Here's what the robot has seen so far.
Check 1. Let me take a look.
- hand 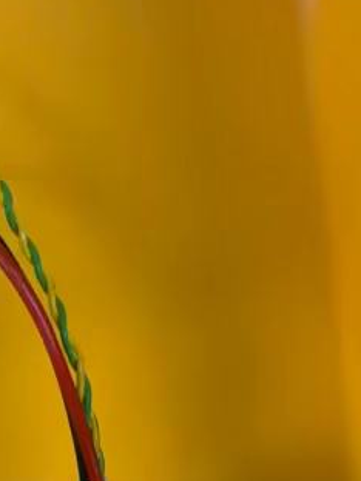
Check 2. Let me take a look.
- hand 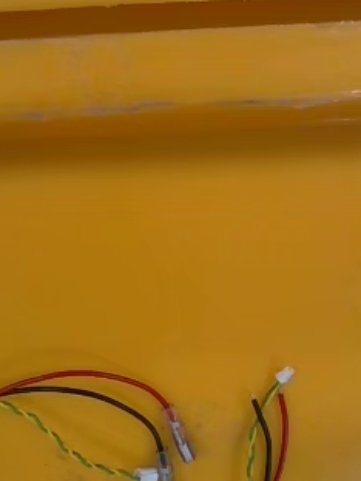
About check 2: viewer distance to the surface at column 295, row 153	0.208 m
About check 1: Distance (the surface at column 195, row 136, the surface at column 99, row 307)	0.035 m
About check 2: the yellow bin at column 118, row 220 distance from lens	0.204 m
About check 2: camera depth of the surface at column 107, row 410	0.214 m
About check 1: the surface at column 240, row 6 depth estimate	0.109 m
